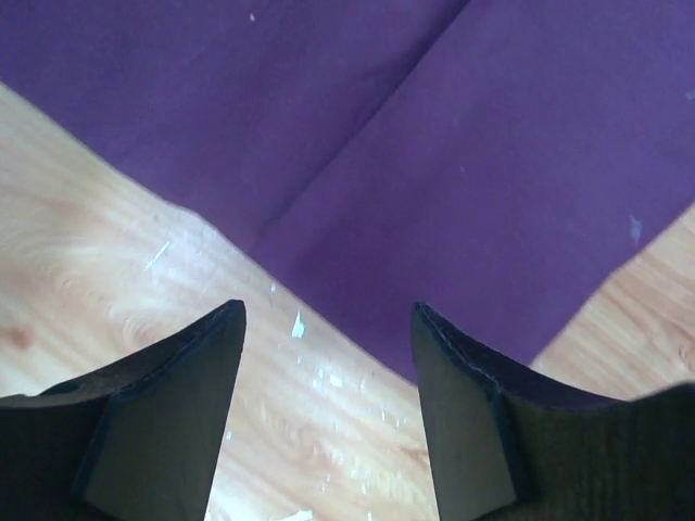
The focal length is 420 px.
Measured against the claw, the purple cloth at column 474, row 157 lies right.
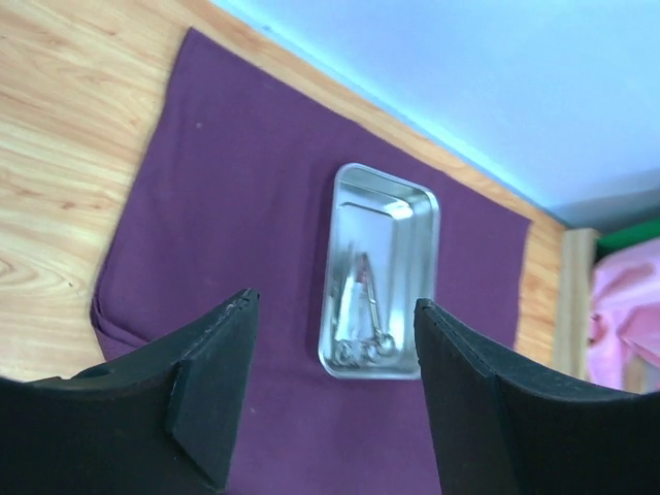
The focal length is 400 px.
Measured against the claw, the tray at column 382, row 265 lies right.
